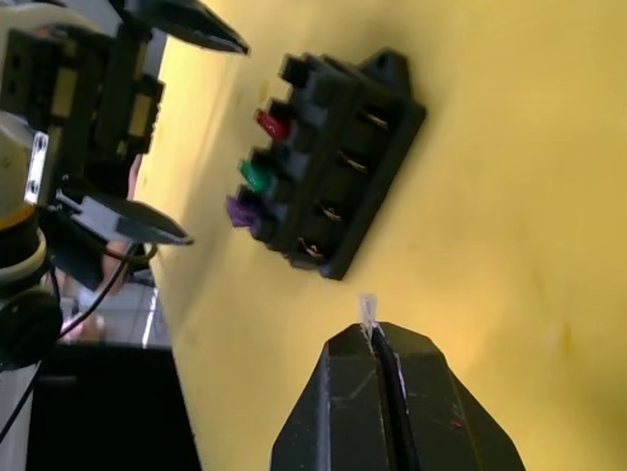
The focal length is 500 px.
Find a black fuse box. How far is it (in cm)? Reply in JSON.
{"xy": [354, 118], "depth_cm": 15.7}
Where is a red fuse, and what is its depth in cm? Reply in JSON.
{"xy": [278, 130], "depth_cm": 16.6}
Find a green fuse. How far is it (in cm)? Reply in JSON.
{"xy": [258, 175], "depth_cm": 17.5}
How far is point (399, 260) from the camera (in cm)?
15.9
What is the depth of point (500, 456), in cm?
6.5
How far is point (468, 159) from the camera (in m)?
0.136
